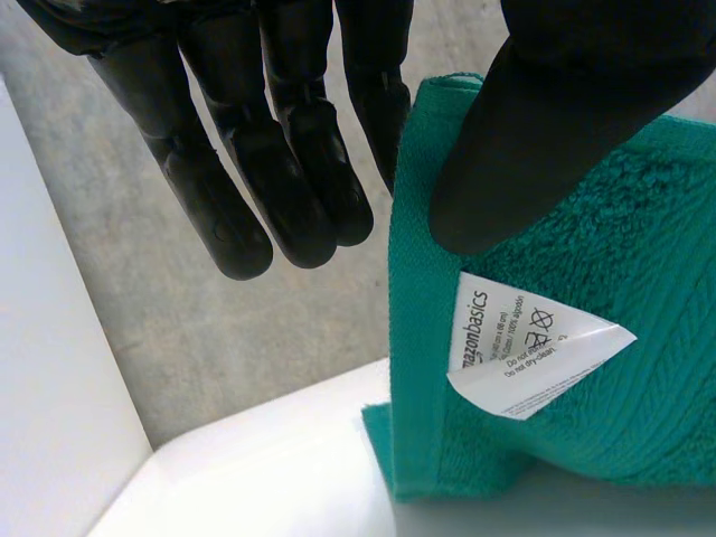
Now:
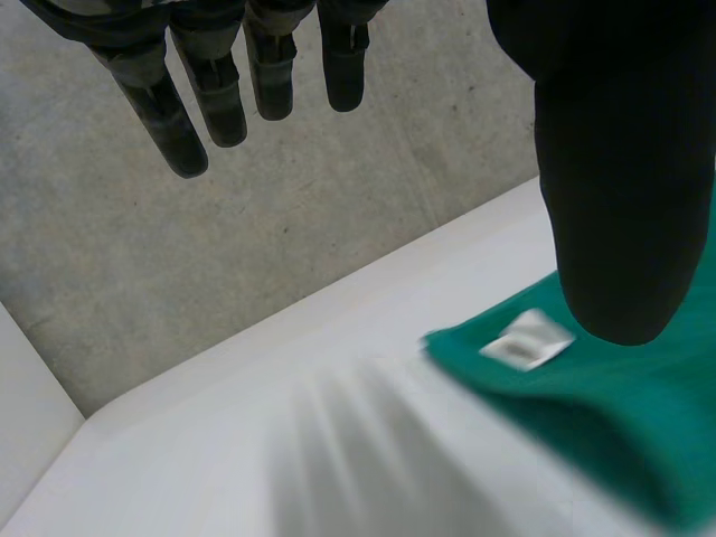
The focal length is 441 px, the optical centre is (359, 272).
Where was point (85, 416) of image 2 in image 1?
[153, 447]
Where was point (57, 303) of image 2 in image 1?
[147, 329]
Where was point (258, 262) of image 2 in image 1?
[345, 313]
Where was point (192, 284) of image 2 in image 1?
[277, 327]
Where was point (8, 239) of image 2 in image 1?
[116, 262]
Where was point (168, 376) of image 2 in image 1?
[239, 419]
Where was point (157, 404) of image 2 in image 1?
[228, 449]
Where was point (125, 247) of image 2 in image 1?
[219, 282]
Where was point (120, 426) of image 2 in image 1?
[188, 467]
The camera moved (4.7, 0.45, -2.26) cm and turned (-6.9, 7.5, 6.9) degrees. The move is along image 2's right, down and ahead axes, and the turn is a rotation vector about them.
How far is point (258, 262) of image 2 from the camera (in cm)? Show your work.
Same point in image 1: (345, 313)
Lens distortion: small
Corrected for the turn = (345, 313) rotated by (6.9, -7.5, -6.9) degrees = (289, 265)
Shift in x = 289 − 258 = 31 px
Pixels from centre = 289 − 359 = -70 px
Depth = (focal length × move right − pixels from centre × move ahead) ÷ shift = (441 × 4.7 − (-70) × (-2.26)) ÷ 31 = (2072.7 − 158.2) ÷ 31 = 1914.5 ÷ 31 = 61.8 cm
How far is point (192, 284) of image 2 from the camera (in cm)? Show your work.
Same point in image 1: (277, 327)
Lens distortion: small
Corrected for the turn = (277, 327) rotated by (6.9, -7.5, -6.9) degrees = (221, 288)
Shift in x = 221 − 192 = 29 px
Pixels from centre = 221 − 359 = -138 px
Depth = (focal length × move right − pixels from centre × move ahead) ÷ shift = (441 × 4.7 − (-138) × (-2.26)) ÷ 29 = (2072.7 − 311.88) ÷ 29 = 1760.82 ÷ 29 = 60.7 cm
